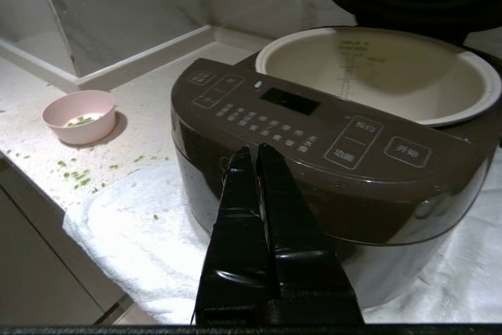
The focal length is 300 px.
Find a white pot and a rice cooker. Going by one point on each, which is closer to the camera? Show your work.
White pot: pixel (382, 70), depth: about 40.5 cm
Rice cooker: pixel (307, 185), depth: about 16.8 cm
Compare the depths: 16.8 < 40.5
Closer: rice cooker
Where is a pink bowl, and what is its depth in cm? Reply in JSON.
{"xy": [80, 116], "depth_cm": 56.0}
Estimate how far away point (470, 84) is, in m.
0.302
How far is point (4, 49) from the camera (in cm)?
74.2
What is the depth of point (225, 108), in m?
0.216
